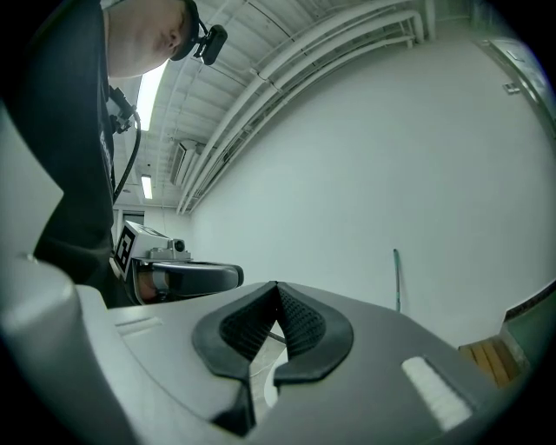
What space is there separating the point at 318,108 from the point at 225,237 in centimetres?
209.2

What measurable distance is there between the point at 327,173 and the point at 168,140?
2273 millimetres

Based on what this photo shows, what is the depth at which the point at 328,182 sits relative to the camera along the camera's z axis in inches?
36.48

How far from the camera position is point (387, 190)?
65.6 cm

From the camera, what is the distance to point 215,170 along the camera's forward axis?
86.08 inches

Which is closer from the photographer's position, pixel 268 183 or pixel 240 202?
pixel 268 183

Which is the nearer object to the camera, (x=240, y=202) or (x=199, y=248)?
(x=240, y=202)

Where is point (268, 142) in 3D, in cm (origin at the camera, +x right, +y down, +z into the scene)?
(-12.5, -87.1, 141.8)

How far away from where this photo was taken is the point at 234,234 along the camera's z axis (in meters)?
1.829

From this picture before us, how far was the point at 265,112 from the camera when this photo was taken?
3.936 feet

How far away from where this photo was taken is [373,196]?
71.1 centimetres

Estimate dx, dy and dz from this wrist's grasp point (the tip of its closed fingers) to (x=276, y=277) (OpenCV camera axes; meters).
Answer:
(-0.013, 0.563, 1.140)

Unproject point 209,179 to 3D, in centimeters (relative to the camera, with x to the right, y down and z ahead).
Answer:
(-138.9, -74.5, 242.3)

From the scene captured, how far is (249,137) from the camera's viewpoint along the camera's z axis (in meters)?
1.435

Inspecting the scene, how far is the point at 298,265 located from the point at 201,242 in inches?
107.21

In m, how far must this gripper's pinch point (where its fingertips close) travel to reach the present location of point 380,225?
0.848

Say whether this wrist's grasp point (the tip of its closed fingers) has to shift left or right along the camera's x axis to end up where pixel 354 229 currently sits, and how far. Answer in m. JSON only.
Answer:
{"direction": "right", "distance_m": 0.508}

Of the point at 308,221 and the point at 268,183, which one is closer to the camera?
the point at 308,221

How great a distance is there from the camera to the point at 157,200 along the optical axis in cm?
298.7

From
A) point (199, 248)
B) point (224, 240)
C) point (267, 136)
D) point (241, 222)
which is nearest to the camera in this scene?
point (267, 136)

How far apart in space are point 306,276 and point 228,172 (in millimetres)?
1935

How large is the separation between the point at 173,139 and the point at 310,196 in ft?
7.025

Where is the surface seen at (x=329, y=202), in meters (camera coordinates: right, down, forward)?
(0.372, -0.105, 0.919)

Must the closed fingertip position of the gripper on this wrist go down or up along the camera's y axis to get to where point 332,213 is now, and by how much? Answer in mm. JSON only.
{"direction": "up", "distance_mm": 75}

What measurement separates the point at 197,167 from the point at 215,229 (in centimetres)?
113.8

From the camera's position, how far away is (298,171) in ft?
3.679

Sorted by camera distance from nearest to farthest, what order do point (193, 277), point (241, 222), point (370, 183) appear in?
point (193, 277)
point (370, 183)
point (241, 222)
